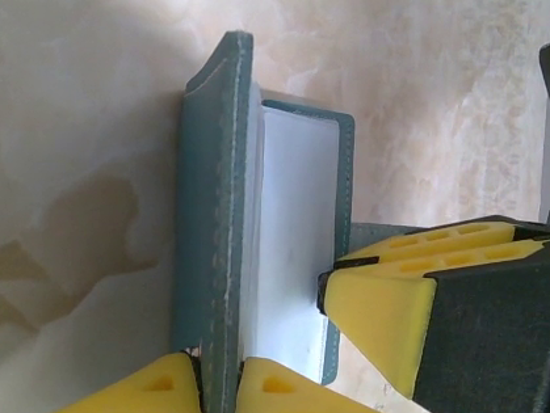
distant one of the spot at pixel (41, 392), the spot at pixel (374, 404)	spot at pixel (374, 404)
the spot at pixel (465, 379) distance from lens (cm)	14
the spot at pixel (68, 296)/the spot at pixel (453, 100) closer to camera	spot at pixel (68, 296)
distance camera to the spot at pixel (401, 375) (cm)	15
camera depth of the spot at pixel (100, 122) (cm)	11
